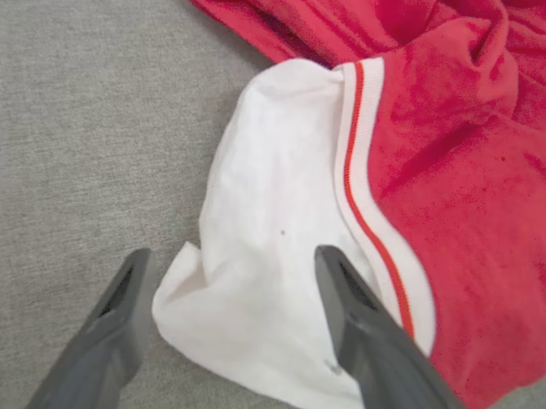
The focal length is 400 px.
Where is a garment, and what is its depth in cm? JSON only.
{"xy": [517, 151], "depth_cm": 16.3}
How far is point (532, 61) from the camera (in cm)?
19.7
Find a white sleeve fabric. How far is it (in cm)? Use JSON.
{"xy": [238, 308], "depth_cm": 12.6}
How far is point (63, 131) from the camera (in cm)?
16.0
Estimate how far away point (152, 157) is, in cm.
16.3
